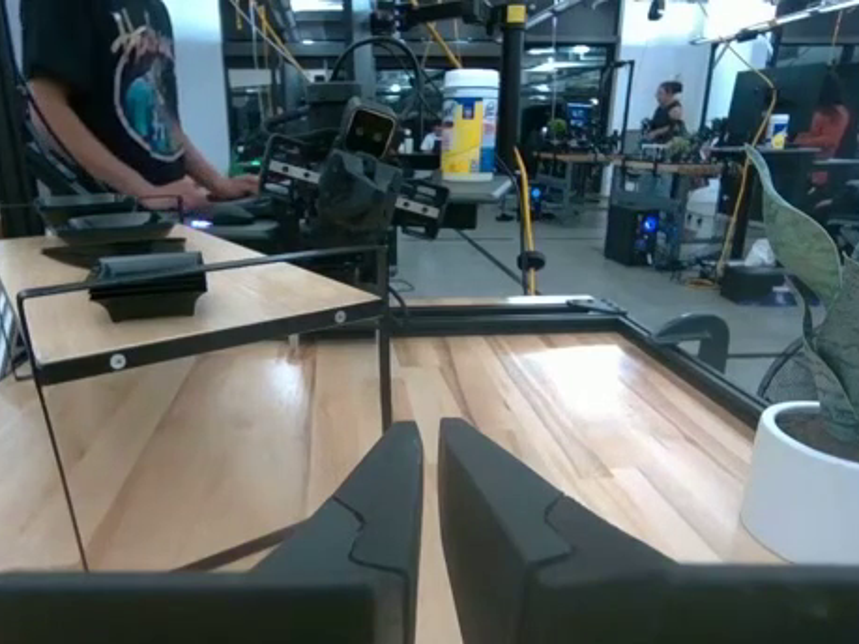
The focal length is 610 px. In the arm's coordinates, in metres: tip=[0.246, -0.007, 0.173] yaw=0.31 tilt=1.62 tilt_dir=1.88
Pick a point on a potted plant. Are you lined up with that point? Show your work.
Potted plant: at (854, 474)
Going straight down, the gripper lands: below the image
Error right in the image ≈ 0.255 m
Error up in the image ≈ 0.196 m
Image right, in the arm's axes = (cos(yaw), sin(yaw)) = (cos(0.31), sin(0.31)) = (0.952, 0.305)
Image up, in the arm's axes = (-sin(yaw), cos(yaw)) = (-0.305, 0.952)
Move = error right * image right + error up * image up = 0.255 * (0.952, 0.305) + 0.196 * (-0.305, 0.952) = (0.183, 0.264) m
Goal = tip + move = (0.246, -0.007) + (0.183, 0.264) = (0.429, 0.257) m
Length of the move = sqrt(0.183^2 + 0.264^2) = 0.321 m
Lined up (within 0.02 m)? 0.321 >= 0.02, so no
